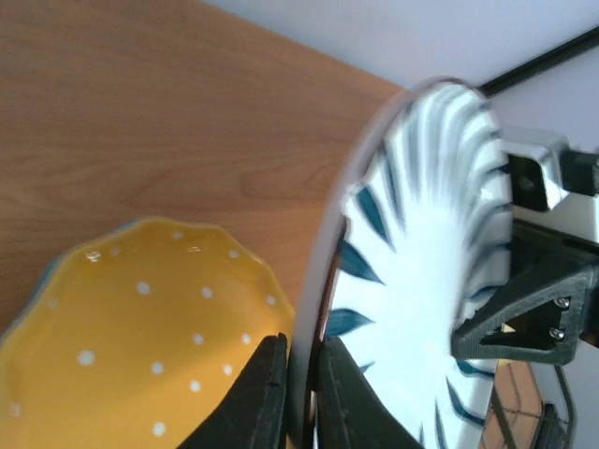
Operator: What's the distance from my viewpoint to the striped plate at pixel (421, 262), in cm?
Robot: 14.9 cm
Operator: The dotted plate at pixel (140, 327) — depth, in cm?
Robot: 23.1 cm
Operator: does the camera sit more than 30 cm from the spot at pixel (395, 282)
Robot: no
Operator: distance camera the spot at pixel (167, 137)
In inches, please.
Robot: 11.6 in
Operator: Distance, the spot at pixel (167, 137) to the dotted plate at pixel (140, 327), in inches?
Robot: 5.9 in
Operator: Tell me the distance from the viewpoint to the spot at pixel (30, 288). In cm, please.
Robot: 20.3 cm
